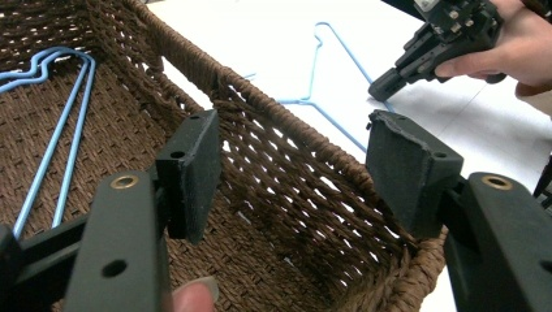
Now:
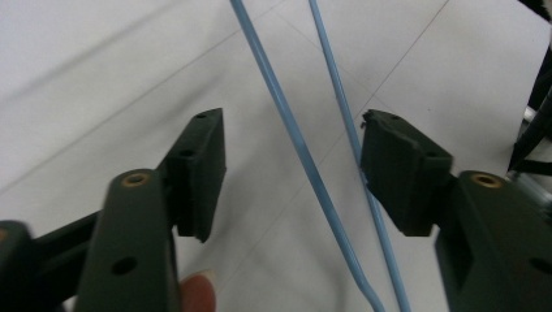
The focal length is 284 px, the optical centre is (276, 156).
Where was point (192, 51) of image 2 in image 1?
[363, 98]
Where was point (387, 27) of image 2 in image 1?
[457, 90]
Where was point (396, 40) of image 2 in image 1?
[463, 96]
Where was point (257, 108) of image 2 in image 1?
hidden
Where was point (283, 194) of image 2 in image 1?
hidden
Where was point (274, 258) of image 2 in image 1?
hidden
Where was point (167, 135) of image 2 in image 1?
[362, 127]
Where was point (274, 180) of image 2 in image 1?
hidden
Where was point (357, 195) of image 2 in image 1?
hidden
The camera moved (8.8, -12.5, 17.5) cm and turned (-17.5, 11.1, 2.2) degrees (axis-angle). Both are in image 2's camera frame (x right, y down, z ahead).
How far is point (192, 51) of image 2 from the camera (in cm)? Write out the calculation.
Match in image 1: (363, 98)
Lens distortion: small
Corrected for the turn = (363, 98) rotated by (17.5, -11.1, -2.2) degrees = (308, 0)
Shift in x = 308 - 192 = 116 px
Pixels from centre = 308 - 276 = 32 px
Depth = (focal length × move right - pixels from centre × move ahead) / shift = (284 × 8.8 - 32 × 17.5) / 116 = (2499.2 - 560) / 116 = 1939.2 / 116 = 16.7 cm
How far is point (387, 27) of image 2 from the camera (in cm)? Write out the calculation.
Match in image 1: (457, 90)
Lens distortion: small
Corrected for the turn = (457, 90) rotated by (17.5, -11.1, -2.2) degrees = (400, -6)
Shift in y = -6 - 27 = -33 px
Pixels from centre = -6 - 156 = -162 px
Depth = (focal length × move down - pixels from centre × move ahead) / shift = (284 × (-12.5) - (-162) × 17.5) / (-33) = (-3550 - (-2835)) / (-33) = -715 / (-33) = 21.7 cm
